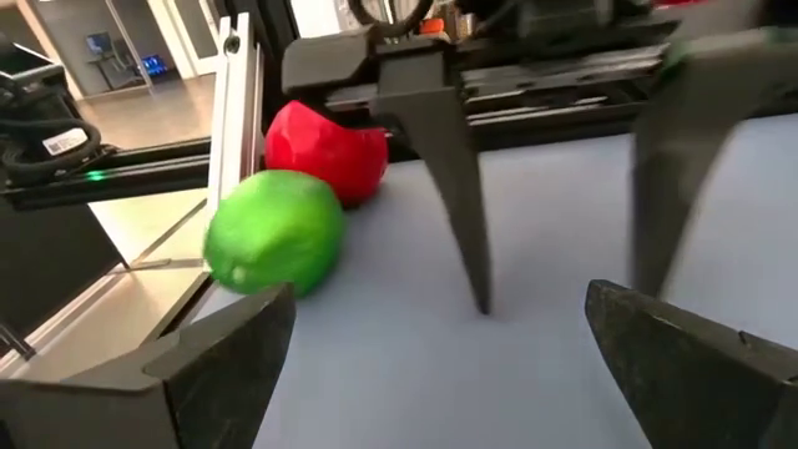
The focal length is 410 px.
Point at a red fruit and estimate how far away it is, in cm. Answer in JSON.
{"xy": [337, 154], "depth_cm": 20.9}
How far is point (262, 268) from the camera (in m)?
0.160
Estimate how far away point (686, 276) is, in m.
0.135
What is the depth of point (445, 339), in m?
0.134
